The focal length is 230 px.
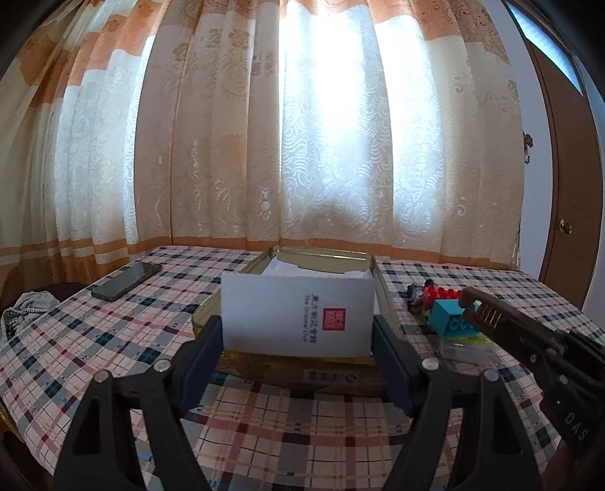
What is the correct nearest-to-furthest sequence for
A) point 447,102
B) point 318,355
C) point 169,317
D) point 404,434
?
point 318,355, point 404,434, point 169,317, point 447,102

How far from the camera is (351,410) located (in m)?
0.16

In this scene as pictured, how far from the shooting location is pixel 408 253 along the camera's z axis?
54.5cm

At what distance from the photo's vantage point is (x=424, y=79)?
1.223 feet

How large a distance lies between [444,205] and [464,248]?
5.83 inches

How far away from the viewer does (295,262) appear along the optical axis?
0.44 meters

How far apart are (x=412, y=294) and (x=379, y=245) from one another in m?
0.24

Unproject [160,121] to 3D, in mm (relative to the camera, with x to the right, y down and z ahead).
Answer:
(-361, -364, 458)

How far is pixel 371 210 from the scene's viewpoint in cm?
51.5

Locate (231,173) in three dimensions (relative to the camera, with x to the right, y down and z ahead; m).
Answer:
(-0.155, -0.206, 0.517)

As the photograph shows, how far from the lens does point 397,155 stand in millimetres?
467

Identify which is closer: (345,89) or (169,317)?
(169,317)

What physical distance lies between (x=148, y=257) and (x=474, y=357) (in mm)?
659

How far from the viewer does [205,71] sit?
1.343 feet

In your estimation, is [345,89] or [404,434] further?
[345,89]

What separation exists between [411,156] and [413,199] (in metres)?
0.11

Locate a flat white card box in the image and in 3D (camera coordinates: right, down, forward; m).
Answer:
(298, 313), at (0.001, 0.026, 0.107)

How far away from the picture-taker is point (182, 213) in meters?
0.56
